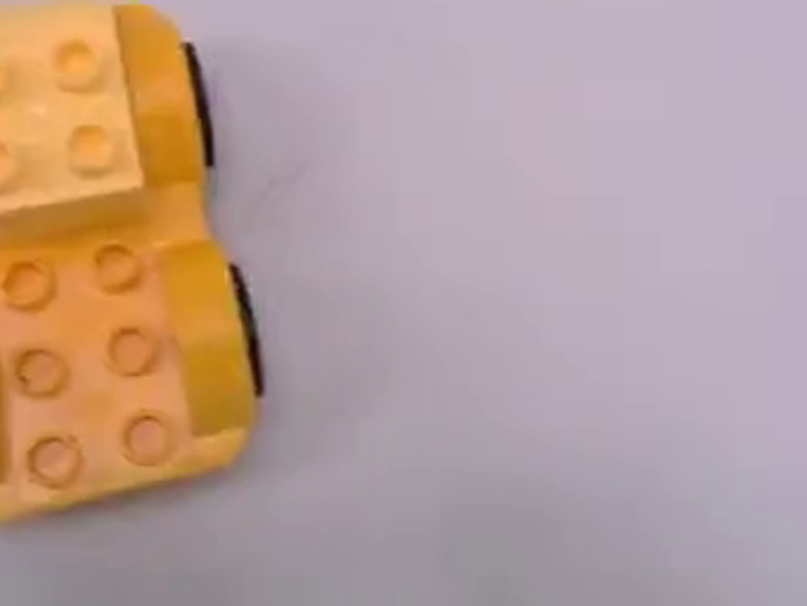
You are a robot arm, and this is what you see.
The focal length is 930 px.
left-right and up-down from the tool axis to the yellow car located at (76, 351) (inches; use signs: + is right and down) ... -2, 1
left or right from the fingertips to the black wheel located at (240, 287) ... left
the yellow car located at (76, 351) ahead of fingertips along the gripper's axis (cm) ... 6
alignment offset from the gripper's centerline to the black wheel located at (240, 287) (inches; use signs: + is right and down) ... -1, 1
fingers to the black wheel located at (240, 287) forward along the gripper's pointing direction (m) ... 0.08
